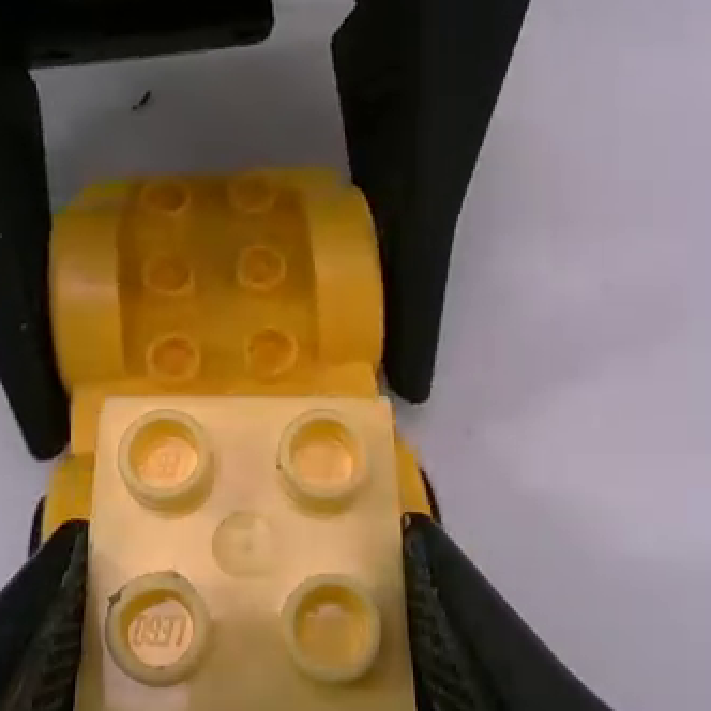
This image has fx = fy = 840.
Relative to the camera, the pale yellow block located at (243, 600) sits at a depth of 0.080 metres.
